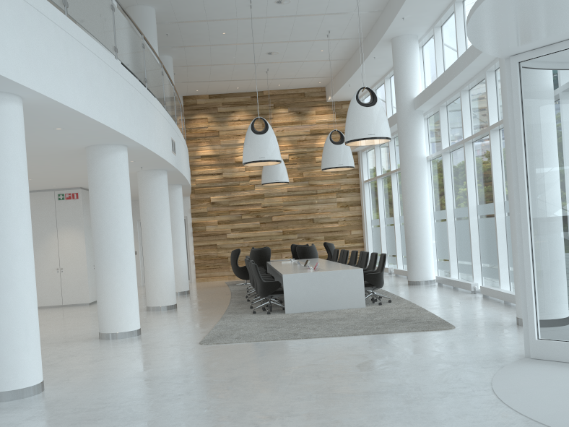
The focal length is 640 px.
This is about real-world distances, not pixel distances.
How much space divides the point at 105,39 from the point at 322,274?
5.53 meters

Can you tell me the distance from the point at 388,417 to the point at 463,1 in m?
11.0

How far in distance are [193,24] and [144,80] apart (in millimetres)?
4821

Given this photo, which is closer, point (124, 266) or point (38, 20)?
point (38, 20)

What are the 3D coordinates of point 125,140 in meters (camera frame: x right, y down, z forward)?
(-2.47, -1.13, 9.97)

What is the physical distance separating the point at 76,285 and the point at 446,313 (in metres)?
10.2

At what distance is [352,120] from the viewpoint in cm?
1191

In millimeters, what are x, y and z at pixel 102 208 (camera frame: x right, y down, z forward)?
(-2882, -78, 10145)

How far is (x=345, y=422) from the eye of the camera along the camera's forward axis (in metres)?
4.82

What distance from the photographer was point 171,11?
14728mm

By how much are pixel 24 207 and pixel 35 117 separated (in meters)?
1.68

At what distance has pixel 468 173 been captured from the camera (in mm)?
13515

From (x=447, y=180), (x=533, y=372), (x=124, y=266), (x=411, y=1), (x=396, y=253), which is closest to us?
(x=533, y=372)

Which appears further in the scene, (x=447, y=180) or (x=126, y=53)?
(x=447, y=180)

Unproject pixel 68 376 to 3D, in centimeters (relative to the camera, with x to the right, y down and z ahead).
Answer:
(-250, 189, 732)

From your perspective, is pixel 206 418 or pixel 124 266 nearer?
pixel 206 418

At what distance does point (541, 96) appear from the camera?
6.47 m

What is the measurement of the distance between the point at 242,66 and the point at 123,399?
1506 cm

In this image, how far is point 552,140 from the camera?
639 cm

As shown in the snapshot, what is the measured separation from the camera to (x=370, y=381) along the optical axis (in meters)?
6.10

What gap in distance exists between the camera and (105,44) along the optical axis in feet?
29.9

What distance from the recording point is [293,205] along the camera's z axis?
2314 centimetres

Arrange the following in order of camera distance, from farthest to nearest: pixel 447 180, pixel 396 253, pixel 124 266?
pixel 396 253
pixel 447 180
pixel 124 266
